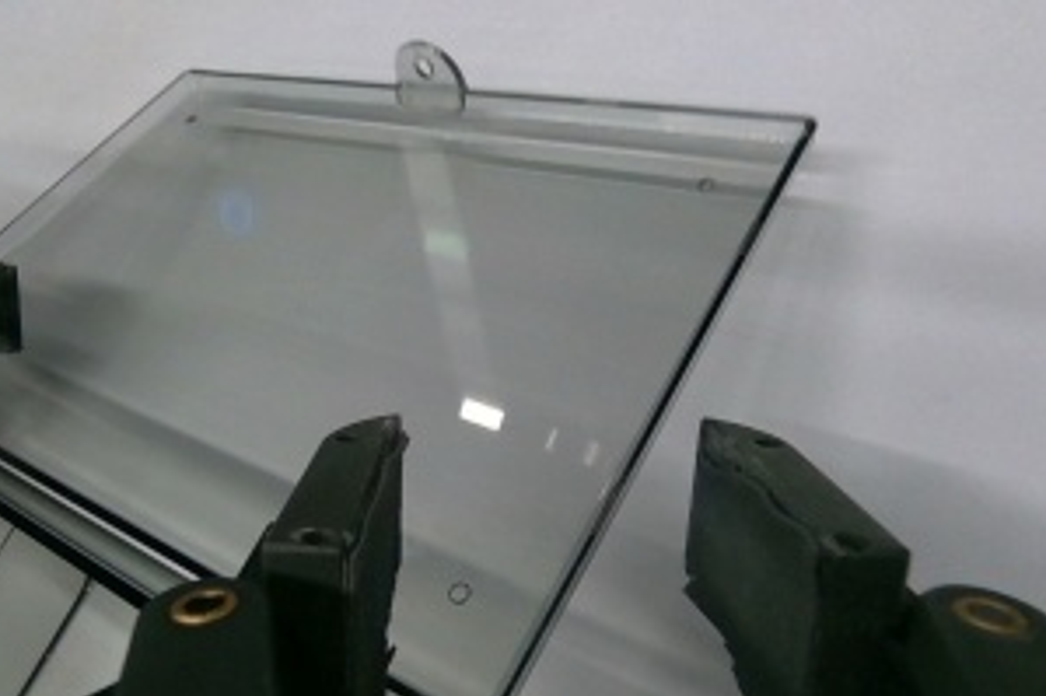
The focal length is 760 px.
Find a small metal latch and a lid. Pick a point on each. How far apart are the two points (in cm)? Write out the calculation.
Small metal latch: pixel (428, 78), depth ~ 20.6 cm
Lid: pixel (327, 253), depth ~ 19.7 cm
Offset in the image plane ~ 5.6 cm
Depth offset = 20.6 - 19.7 = 0.9 cm
Straight-line distance = sqrt(offset in the image plane**2 + depth offset**2) = sqrt(5.6**2 + 0.9**2) = 5.7 cm
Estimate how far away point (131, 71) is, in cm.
28.0
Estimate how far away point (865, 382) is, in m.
0.131
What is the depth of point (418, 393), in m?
0.166
